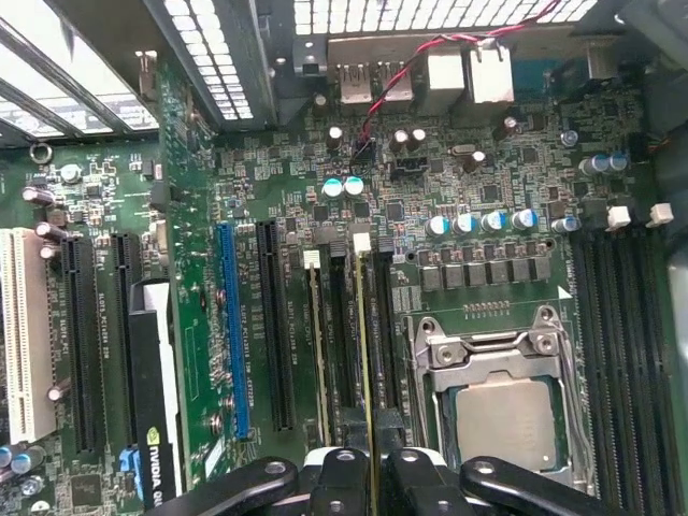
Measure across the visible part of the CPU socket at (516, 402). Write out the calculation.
Real size: about 7.5 cm
Opposite edges: (418, 412), (578, 396)
Size in the image = sqrt((578 - 418)^2 + (412 - 396)^2) = 161 px
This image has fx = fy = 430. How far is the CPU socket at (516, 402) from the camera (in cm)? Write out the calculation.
Depth = focal length * real size / size in the image = 430 * 7.5 / 161 = 20.0 cm
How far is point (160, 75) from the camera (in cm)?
12.2
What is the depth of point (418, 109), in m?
0.190
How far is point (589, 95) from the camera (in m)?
0.205
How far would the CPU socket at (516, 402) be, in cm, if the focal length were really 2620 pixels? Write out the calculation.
Depth = focal length * real size / size in the image = 2620 * 7.5 / 161 = 122.0 cm
